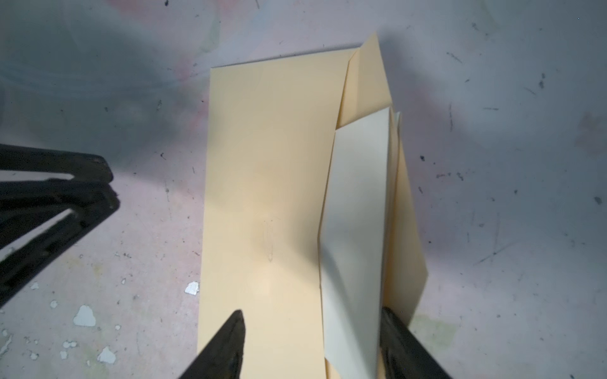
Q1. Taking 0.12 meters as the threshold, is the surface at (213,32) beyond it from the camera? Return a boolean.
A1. true

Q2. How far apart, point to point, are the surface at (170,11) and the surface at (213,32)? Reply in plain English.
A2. Looks like 0.040 meters.

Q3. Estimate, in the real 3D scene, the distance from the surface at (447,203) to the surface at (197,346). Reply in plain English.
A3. 0.209 meters

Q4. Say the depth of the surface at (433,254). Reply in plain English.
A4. Looks like 0.145 meters.

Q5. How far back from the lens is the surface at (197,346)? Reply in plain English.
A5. Approximately 0.165 meters.

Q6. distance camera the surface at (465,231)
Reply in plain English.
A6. 0.143 meters from the camera.

